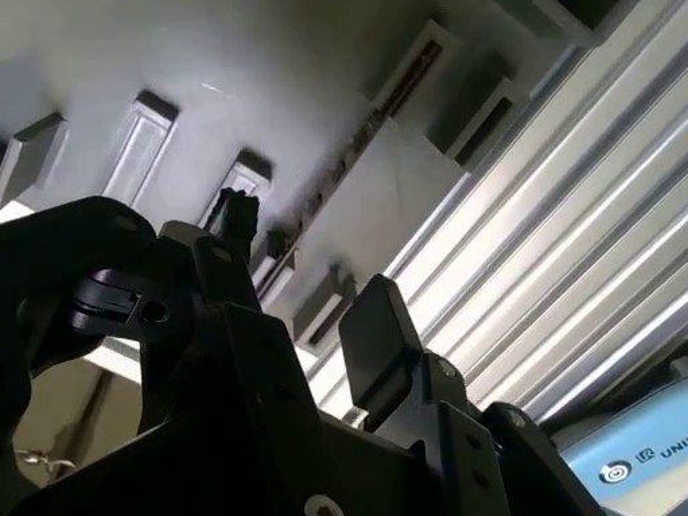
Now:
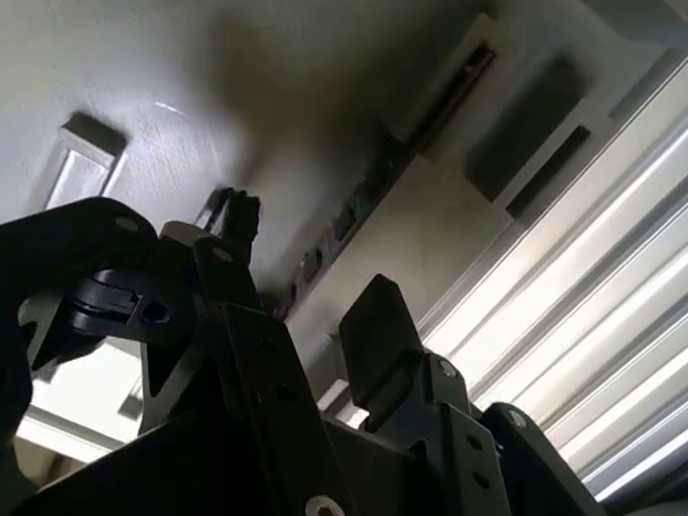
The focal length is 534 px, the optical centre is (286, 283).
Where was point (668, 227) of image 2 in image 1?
[586, 180]
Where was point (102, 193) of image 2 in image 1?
[158, 153]
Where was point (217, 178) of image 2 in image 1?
[243, 139]
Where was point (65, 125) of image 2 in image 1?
[136, 98]
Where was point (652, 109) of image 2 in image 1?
[566, 89]
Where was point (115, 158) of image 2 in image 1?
[170, 124]
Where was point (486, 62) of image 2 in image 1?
[435, 52]
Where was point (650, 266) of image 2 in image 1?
[575, 212]
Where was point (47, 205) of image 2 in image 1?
[117, 163]
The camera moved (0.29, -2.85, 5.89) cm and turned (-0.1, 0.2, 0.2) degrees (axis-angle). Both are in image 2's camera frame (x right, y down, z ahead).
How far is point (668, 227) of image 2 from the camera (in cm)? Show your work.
Match in image 1: (586, 180)
Lens distortion: small
Corrected for the turn = (586, 180) rotated by (0.1, -0.2, -0.2) degrees = (583, 178)
Shift in x = 583 - 668 = -85 px
Pixels from centre = 583 - 286 = 297 px
Depth = (focal length * move right - pixels from centre * move ahead) / shift = (534 * 0.29 - 297 * 5.89) / (-85) = (154.86 - 1749.33) / (-85) = -1594.47 / (-85) = 18.8 cm
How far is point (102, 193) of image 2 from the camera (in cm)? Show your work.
Match in image 1: (158, 153)
Lens distortion: small
Corrected for the turn = (158, 153) rotated by (0.1, -0.2, -0.2) degrees = (156, 152)
Shift in x = 156 - 102 = 54 px
Pixels from centre = 156 - 286 = -130 px
Depth = (focal length * move right - pixels from centre * move ahead) / shift = (534 * 0.29 - (-130) * 5.89) / 54 = (154.86 - (-765.7)) / 54 = 920.56 / 54 = 17.0 cm
